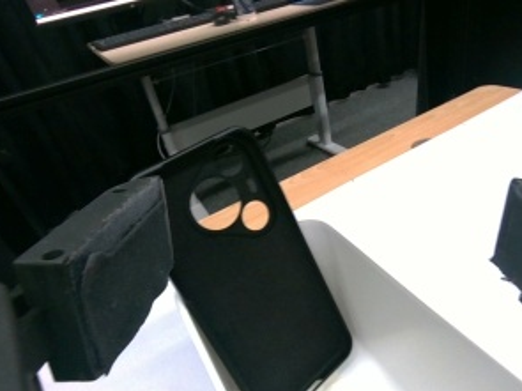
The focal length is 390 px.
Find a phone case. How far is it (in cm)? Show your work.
Position in the image: (248, 282)
Edges: (188, 307), (308, 250)
Span in the image = sqrt((308 - 188)^2 + (307 - 250)^2) = 133 px
Physical span ≈ 7.7 cm
Distance from the camera = focal length * physical span / span in the image = 390 * 7.7 / 133 = 22.6 cm
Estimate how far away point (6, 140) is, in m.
1.574
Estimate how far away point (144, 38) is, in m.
1.237
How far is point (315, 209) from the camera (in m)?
0.419
